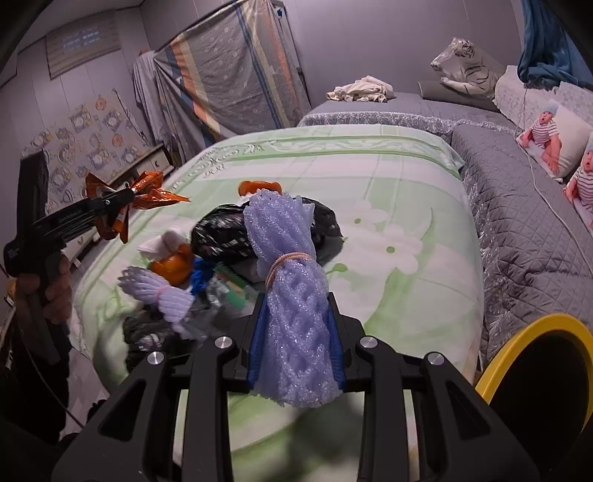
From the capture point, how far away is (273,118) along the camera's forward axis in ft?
5.868

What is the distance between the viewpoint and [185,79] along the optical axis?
172.5cm

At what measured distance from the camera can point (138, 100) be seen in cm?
206.8

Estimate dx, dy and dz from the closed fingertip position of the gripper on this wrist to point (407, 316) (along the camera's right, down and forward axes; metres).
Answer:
(0.092, 0.027, 0.038)

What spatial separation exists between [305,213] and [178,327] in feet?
0.470

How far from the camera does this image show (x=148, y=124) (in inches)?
91.48

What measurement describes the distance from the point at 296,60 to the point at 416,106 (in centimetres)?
126.8

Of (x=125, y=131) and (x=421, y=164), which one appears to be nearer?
(x=421, y=164)

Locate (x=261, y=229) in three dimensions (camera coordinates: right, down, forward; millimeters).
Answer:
(-20, -7, 133)

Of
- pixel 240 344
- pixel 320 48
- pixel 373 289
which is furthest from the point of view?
pixel 320 48

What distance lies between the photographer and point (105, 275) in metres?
0.329

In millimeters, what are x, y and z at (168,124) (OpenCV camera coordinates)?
(-1585, -1436, 2222)

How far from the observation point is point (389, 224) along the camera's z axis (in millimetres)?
252

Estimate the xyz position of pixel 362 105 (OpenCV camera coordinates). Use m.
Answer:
(0.447, -0.920, 1.300)

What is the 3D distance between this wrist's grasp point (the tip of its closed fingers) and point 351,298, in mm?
84

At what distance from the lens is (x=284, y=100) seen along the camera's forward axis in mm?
1664

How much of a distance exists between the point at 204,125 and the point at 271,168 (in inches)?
85.51

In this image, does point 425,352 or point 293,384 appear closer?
point 293,384

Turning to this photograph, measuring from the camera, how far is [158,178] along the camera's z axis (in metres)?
0.255

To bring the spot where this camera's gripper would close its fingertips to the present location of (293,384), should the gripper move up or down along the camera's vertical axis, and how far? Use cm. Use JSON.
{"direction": "down", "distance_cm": 2.4}

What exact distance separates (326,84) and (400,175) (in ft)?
6.852

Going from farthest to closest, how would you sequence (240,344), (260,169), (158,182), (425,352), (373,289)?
(260,169) > (158,182) > (373,289) > (425,352) > (240,344)

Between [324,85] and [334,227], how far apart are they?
222.7cm

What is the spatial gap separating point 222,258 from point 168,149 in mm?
3112

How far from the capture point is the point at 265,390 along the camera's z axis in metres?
0.082

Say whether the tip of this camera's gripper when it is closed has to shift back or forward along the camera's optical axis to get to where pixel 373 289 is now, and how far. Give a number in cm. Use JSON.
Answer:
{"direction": "forward", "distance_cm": 6.7}

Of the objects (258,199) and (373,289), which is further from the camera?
(373,289)
